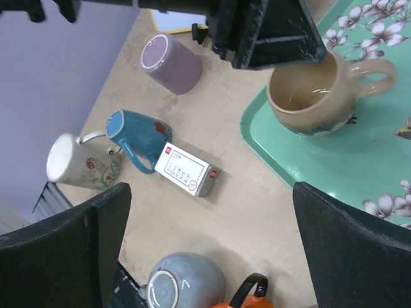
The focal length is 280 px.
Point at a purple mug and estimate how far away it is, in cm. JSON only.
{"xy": [171, 63], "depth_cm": 49.3}
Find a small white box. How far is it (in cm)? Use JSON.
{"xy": [186, 169], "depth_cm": 45.2}
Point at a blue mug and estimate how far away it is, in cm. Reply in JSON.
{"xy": [137, 135], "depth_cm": 48.8}
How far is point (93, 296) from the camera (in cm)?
10.3
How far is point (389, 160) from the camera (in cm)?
31.9
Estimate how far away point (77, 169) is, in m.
0.543
